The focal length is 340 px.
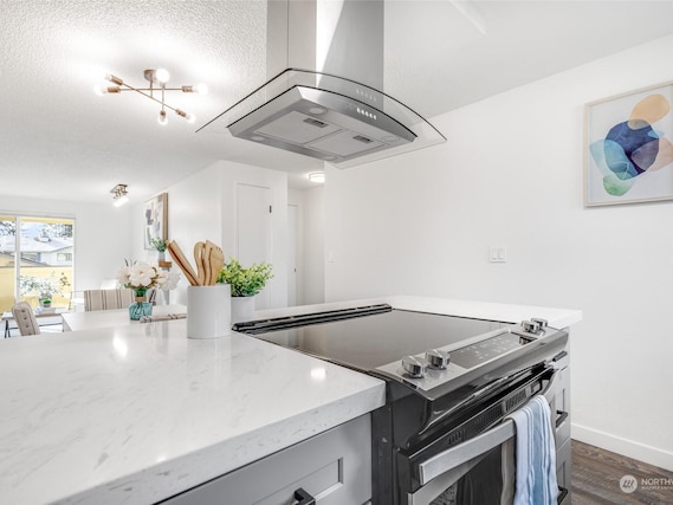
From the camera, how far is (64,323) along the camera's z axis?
251cm

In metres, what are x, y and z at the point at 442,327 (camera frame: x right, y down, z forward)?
(0.36, 0.26, 1.18)

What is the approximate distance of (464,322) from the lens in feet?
4.19

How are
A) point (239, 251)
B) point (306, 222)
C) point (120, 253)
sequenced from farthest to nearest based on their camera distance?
point (120, 253), point (306, 222), point (239, 251)

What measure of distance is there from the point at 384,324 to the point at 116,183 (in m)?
5.35

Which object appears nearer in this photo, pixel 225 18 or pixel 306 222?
pixel 225 18

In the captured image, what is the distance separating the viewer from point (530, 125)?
2.29 m

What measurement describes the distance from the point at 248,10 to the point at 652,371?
108 inches

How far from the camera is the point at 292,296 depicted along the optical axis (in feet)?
18.5

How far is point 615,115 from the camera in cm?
194

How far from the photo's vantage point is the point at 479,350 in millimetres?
832

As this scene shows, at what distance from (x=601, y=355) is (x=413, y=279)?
4.28 ft

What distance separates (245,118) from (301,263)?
15.5 feet

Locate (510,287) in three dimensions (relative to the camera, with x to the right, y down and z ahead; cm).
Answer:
(117, 24, 234)

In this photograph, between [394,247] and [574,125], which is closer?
[574,125]

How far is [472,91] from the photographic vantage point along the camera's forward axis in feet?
7.89

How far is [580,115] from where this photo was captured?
6.85ft

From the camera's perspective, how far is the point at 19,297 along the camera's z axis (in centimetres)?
613

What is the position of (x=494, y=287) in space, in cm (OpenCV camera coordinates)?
(110, 25, 241)

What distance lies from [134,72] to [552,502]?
282 centimetres

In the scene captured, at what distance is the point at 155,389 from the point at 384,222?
2.74 m

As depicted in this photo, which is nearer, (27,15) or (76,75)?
(27,15)

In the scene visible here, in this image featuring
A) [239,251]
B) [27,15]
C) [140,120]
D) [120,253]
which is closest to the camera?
[27,15]
